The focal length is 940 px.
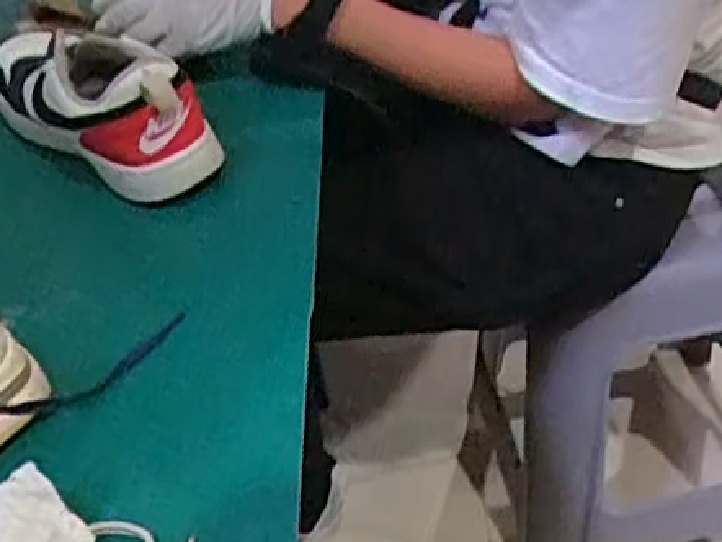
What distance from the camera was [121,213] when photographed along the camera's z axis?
2.258 ft

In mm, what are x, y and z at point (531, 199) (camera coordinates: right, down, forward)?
(162, -68, 889)

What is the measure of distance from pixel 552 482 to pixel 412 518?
0.209 meters

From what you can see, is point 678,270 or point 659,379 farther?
point 659,379

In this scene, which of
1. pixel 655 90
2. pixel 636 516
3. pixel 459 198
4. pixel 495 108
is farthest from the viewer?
pixel 636 516

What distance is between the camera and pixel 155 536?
0.444 meters

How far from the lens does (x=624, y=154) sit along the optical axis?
0.832m

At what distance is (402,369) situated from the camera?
147.0 cm

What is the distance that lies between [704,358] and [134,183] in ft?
3.353

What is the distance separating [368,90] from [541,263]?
289 millimetres

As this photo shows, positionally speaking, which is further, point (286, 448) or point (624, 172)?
point (624, 172)

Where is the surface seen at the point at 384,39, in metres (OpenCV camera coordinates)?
(0.021, -0.202, 0.820)

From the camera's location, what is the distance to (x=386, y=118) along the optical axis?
814 millimetres

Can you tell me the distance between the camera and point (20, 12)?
0.862 metres

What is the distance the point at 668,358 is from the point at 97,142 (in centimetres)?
98.0

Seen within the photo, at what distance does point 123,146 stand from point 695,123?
0.507 m

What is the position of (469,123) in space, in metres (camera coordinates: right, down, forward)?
(0.095, -0.130, 0.822)

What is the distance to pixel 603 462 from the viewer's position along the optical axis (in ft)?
4.282

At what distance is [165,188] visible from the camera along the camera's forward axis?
2.133ft

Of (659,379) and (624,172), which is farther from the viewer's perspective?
(659,379)

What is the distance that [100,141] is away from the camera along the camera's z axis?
2.152ft

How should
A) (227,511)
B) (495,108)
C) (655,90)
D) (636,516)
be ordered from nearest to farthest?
(227,511)
(655,90)
(495,108)
(636,516)

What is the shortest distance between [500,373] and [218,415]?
101.3cm
